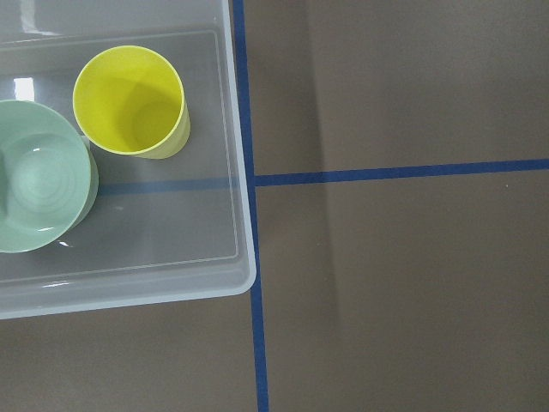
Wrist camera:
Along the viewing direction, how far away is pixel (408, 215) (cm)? 37.0 centimeters
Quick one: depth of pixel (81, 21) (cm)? 36.4 centimeters
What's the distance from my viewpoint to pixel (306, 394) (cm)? 35.9 centimeters
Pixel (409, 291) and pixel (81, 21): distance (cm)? 39.0 centimeters
